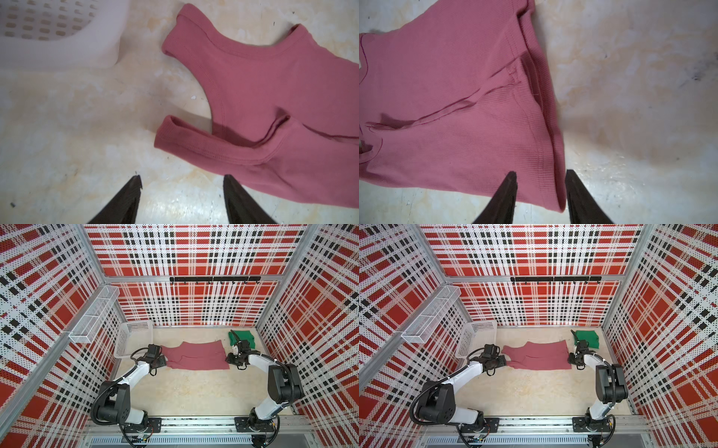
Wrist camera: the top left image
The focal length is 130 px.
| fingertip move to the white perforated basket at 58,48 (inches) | left by 2.2, up by 3.4, forward by 0.1 |
